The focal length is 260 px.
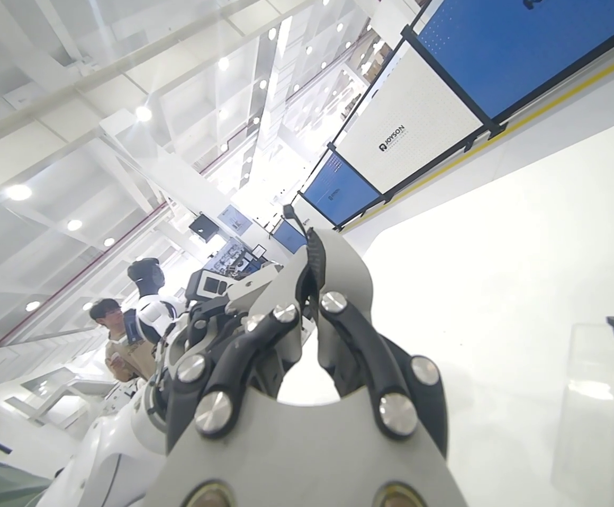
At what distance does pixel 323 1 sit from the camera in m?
6.390

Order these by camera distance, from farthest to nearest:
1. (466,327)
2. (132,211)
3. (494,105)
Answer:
(132,211) → (494,105) → (466,327)

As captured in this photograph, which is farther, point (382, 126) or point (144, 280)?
point (382, 126)

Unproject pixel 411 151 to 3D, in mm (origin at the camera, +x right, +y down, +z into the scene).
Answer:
(1111, -1075, 2444)

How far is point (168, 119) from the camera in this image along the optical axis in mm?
5464

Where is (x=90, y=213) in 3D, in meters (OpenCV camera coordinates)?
(-5.090, -0.946, 5.746)

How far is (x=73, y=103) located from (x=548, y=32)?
640.4 cm

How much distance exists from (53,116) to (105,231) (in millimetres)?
2914

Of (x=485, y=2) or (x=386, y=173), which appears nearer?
(x=485, y=2)

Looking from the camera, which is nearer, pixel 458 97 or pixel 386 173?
pixel 458 97

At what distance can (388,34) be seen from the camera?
21.470 feet

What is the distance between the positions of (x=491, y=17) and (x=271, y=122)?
6.296 m

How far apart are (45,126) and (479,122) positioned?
634.1 centimetres

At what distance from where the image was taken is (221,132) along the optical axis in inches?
267.10

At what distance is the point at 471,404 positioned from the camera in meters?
0.204

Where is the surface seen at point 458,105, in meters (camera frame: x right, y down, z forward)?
(1.284, -1.242, 1.934)

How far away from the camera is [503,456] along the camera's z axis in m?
0.166

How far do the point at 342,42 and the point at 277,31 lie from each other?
2.198 m

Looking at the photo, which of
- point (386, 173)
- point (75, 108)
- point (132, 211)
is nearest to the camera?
point (386, 173)

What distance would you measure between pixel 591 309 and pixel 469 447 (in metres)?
0.144

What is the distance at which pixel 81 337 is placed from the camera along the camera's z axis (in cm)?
670.0

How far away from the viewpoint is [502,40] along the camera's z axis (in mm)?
1539

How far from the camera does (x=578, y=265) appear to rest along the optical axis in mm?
204
